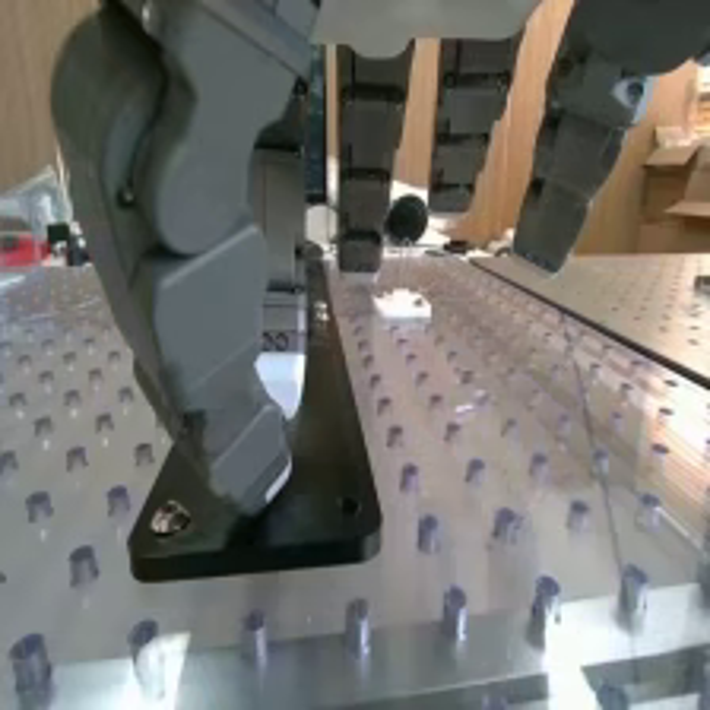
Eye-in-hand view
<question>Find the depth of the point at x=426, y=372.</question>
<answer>233 millimeters.</answer>
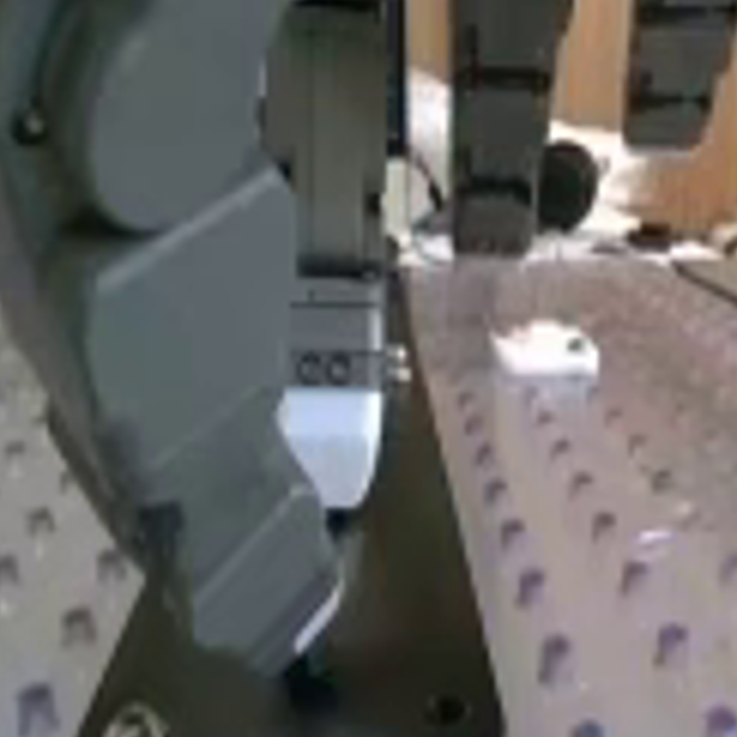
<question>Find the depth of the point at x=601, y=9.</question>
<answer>2570 millimeters.</answer>
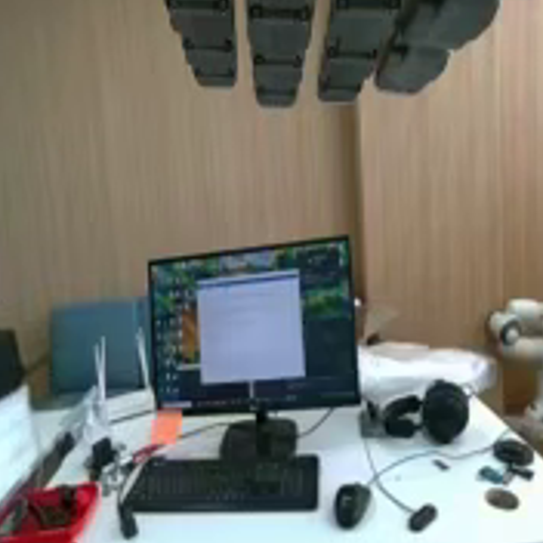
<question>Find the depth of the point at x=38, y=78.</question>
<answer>2669 millimeters.</answer>
